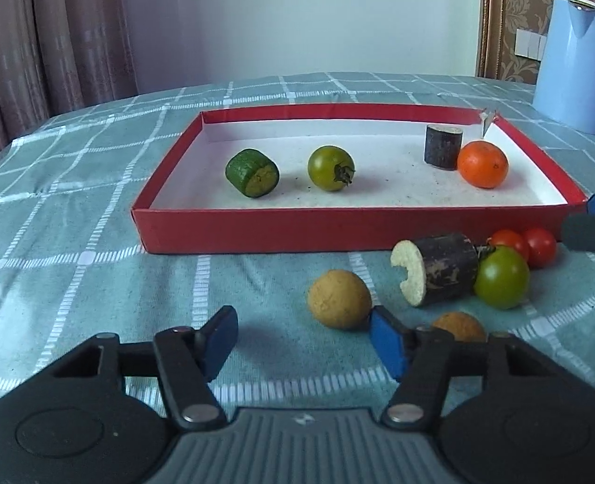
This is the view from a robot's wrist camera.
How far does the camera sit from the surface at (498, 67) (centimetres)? Approximately 86.6 cm
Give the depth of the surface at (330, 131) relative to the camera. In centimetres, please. Approximately 34.6 cm
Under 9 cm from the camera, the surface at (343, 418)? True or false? True
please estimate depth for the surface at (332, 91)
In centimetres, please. Approximately 47.3 cm
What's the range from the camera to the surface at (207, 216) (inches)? Approximately 7.5 in
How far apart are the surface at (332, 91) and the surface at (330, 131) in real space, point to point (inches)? Approximately 6.5 in
